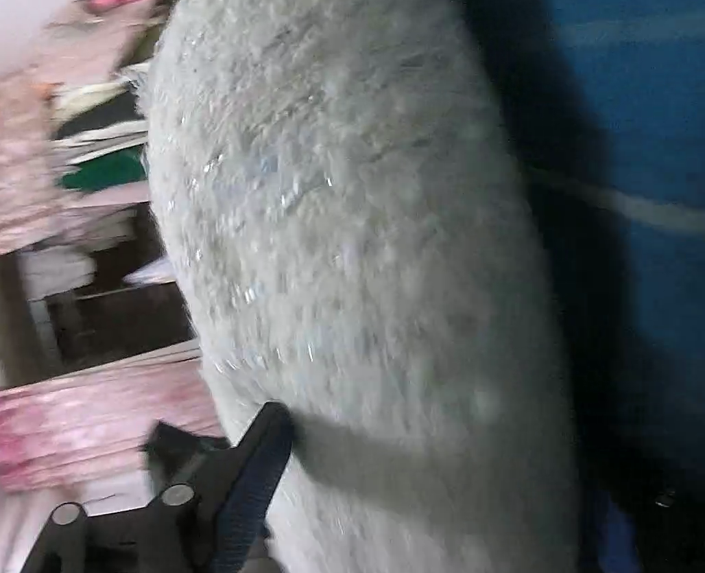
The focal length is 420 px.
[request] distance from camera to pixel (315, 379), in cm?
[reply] roughly 9.6 centimeters
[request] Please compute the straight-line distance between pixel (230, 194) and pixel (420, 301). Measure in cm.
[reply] roughly 6.1 centimeters
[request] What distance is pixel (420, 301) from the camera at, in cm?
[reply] roughly 7.5 centimeters
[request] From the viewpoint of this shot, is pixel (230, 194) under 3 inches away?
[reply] no
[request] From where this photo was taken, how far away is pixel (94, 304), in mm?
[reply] roughly 3297 millimeters
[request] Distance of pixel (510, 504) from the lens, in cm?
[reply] roughly 7.1 centimeters
